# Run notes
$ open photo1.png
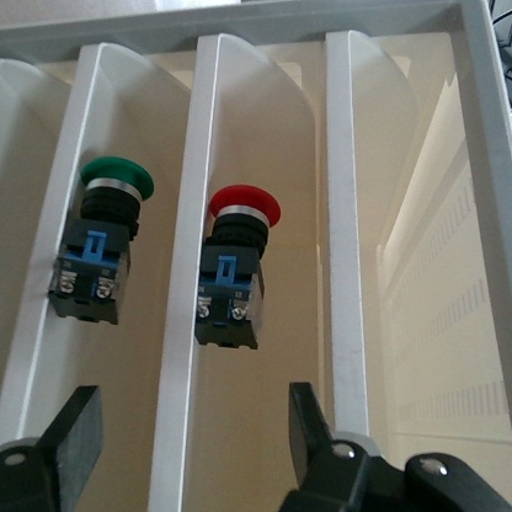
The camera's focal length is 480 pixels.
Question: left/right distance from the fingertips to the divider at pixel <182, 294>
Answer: To line the gripper up with the divider at pixel <182, 294>, it needs to move 8 millimetres left.

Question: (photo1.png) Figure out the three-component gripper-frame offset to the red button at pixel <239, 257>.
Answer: Measured from the fingertips in the gripper frame, the red button at pixel <239, 257> lies 16 millimetres right, 43 millimetres up and 53 millimetres forward.

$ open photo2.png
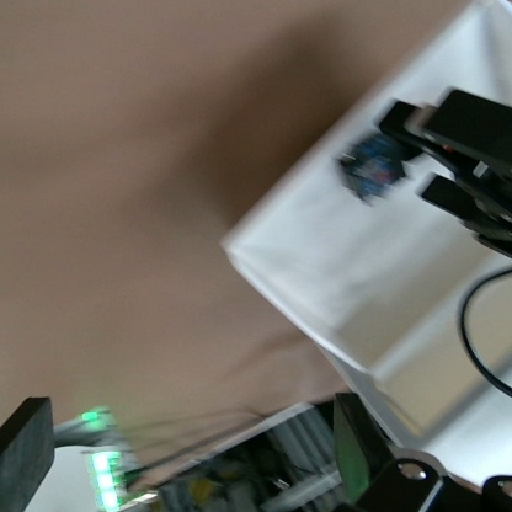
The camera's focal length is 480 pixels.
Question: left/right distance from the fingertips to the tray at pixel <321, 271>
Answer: Measured sideways from the fingers, the position of the tray at pixel <321, 271> is 99 millimetres right.

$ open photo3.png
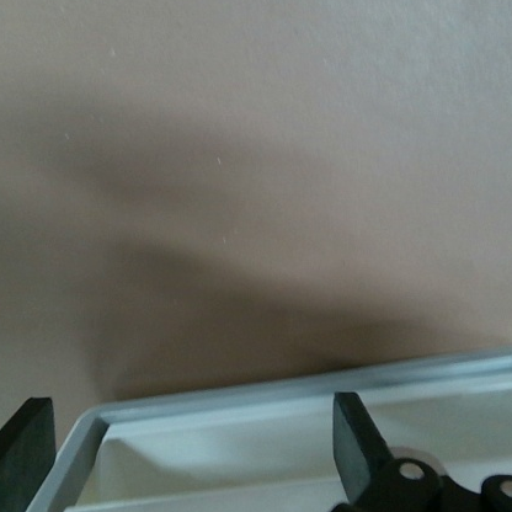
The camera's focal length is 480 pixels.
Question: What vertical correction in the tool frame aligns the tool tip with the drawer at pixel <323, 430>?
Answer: From the hand camera's perspective, the drawer at pixel <323, 430> is offset from the gripper centerline by 61 millimetres down.

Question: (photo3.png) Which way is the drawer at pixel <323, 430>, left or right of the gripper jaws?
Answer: To grasp the drawer at pixel <323, 430>, the jaws have to slide right.

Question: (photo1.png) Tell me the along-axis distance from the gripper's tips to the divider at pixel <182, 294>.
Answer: Depth-wise, along the approach, the divider at pixel <182, 294> lies in front of the fingers by 33 millimetres.

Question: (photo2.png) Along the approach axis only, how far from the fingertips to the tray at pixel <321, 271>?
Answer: Along the tool axis, the tray at pixel <321, 271> sits beyond the tool tip by 285 millimetres.

